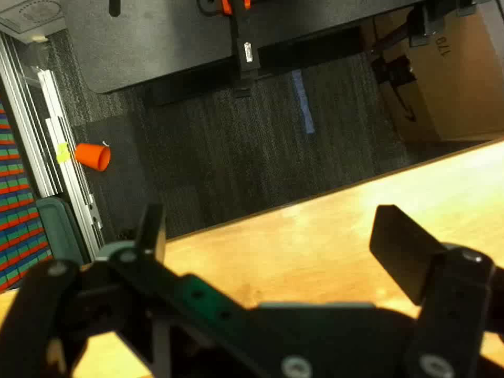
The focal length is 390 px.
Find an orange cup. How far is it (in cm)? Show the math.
Position in the image: (93, 154)
Edge pixels: (76, 150), (109, 161)
Size in the image = √((109 − 76)² + (161 − 150)²) = 35 px
Real size ≈ 11.3 cm
Distance = focal length × real size / size in the image = 390 × 11.3 / 35 = 125.9 cm
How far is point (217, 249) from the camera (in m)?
0.451
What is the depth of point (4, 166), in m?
1.077
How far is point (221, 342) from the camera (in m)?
0.076
